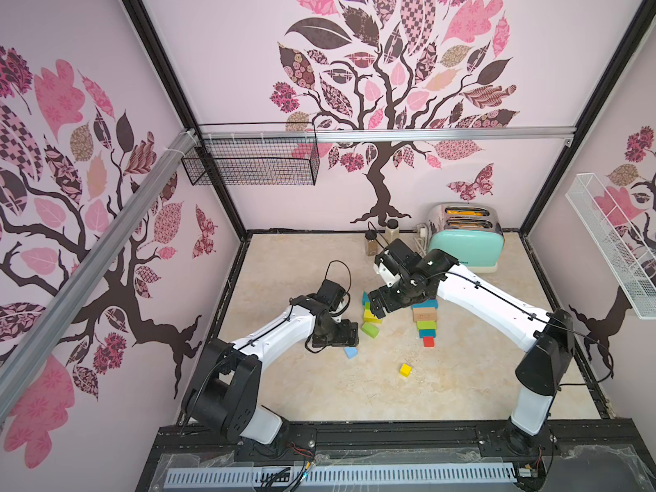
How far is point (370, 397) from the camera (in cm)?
82.8
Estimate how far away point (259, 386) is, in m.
0.47
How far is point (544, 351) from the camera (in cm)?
43.7
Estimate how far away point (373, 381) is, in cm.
85.7
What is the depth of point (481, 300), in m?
0.51
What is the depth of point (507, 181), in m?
1.11
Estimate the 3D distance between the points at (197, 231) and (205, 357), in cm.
66.1
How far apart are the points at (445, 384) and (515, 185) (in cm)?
77.3
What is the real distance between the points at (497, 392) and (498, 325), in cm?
44.3
